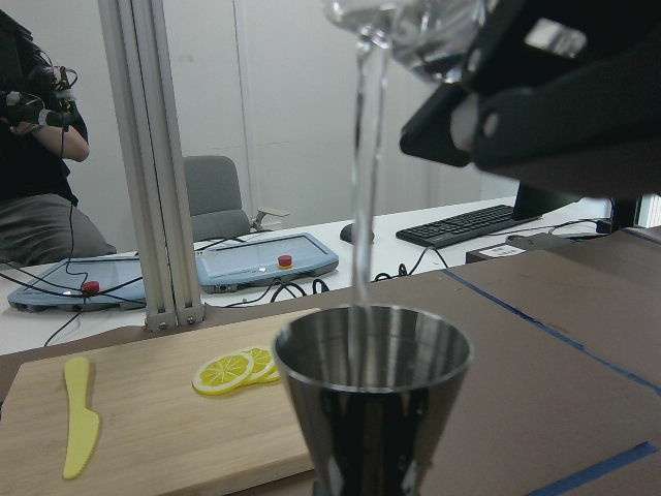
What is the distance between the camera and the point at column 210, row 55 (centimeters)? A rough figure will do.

Roughly 230 cm

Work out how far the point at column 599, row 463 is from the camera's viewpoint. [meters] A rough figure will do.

Roughly 0.36 m

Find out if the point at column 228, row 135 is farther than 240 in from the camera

Nope

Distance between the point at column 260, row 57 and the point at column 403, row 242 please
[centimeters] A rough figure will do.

Roughly 159 cm

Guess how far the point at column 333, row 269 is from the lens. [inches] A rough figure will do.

Roughly 41 in

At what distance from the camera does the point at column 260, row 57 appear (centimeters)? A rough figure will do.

Roughly 240 cm

